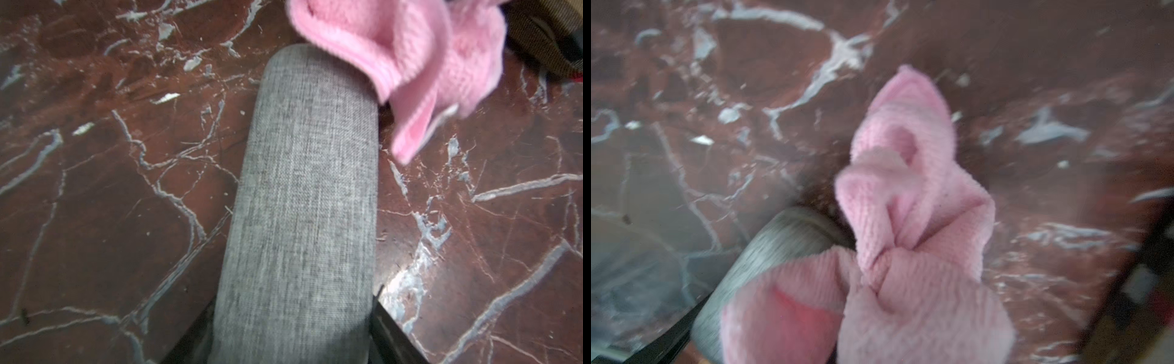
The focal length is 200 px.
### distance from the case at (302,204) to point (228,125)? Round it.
I get 8 cm.

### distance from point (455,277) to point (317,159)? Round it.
I get 11 cm.

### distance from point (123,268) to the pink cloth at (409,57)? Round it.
I get 16 cm.

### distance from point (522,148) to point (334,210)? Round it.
I get 16 cm.

